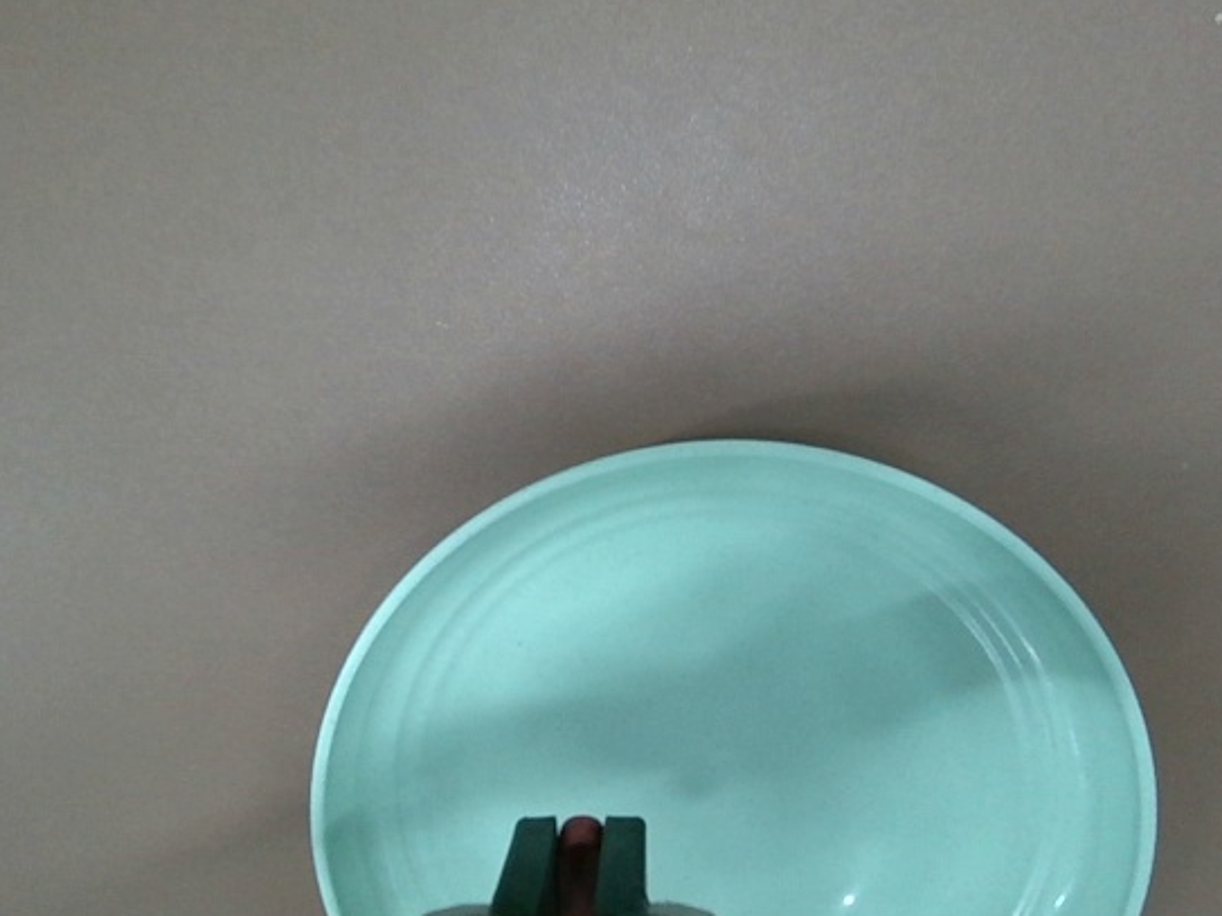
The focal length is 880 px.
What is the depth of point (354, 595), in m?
0.219
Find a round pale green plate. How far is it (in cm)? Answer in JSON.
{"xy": [773, 651], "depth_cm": 21.1}
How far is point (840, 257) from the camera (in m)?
0.196
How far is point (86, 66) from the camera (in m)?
0.191
